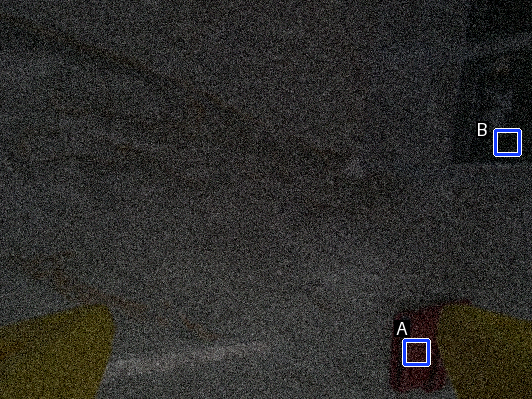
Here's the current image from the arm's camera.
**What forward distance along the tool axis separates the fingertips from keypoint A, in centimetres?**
13.7 cm

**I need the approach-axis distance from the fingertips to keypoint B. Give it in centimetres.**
15.9 cm

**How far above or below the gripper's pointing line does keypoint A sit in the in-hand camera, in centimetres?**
Down 17.9 cm

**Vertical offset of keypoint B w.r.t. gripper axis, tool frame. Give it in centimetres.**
Up 0.9 cm

